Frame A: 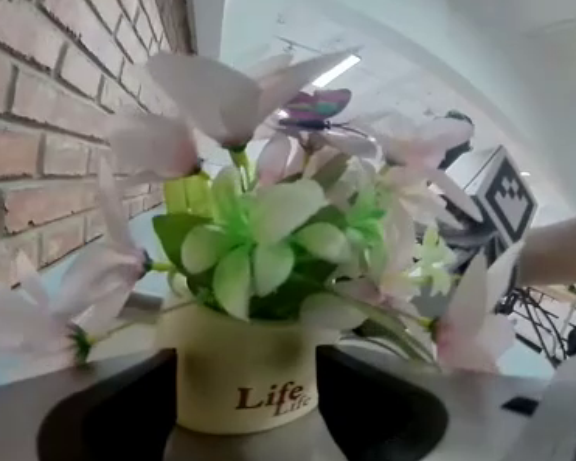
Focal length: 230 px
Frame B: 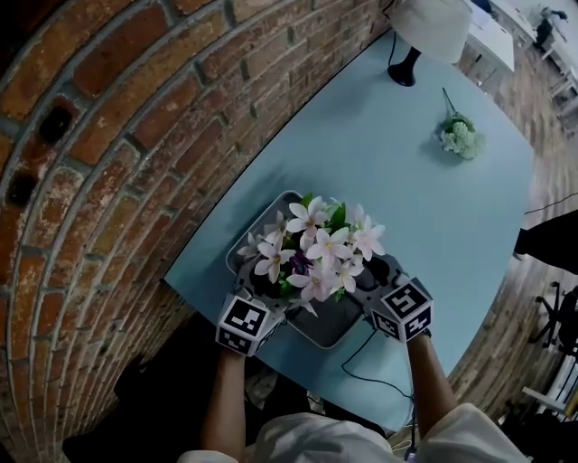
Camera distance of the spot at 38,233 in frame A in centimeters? 17.3 centimetres.
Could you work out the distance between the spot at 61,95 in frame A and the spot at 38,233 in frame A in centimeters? 16.9 centimetres.
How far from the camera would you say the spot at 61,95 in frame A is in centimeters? 16.9 centimetres.
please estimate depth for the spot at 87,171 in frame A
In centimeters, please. 27.1 centimetres.
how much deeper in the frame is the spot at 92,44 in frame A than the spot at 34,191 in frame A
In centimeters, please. 3.5 centimetres.
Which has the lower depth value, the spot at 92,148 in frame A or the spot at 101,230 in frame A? The spot at 92,148 in frame A.
